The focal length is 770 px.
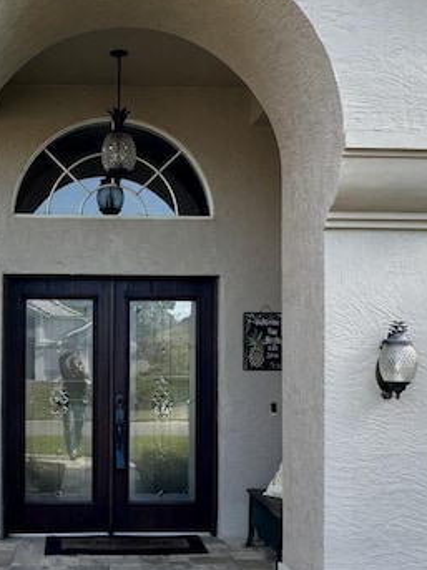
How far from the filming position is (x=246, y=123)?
28.6 feet

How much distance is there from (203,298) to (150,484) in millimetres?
2158

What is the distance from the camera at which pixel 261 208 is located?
28.6ft

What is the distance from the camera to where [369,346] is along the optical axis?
5607 millimetres

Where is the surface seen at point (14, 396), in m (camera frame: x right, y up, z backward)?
(-2.20, -1.23, -8.19)

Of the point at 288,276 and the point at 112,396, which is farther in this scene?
the point at 112,396

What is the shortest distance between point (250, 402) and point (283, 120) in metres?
3.34

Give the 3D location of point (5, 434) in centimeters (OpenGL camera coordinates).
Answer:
(-227, -164, -810)

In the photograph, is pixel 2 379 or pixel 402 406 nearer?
pixel 402 406

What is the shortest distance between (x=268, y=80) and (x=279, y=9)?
2.89 ft

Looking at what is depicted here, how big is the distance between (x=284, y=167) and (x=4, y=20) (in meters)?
2.53

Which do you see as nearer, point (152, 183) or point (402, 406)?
point (402, 406)

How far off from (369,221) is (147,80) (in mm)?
3693

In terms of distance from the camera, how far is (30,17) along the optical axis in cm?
577

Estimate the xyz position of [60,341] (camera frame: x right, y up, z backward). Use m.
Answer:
(-1.71, -0.63, -8.37)

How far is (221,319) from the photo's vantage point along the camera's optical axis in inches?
335

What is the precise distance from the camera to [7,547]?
7599 mm

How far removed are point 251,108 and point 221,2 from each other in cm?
272

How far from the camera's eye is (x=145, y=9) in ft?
20.5

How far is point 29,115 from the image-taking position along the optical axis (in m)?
8.33

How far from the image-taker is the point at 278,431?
28.0 ft
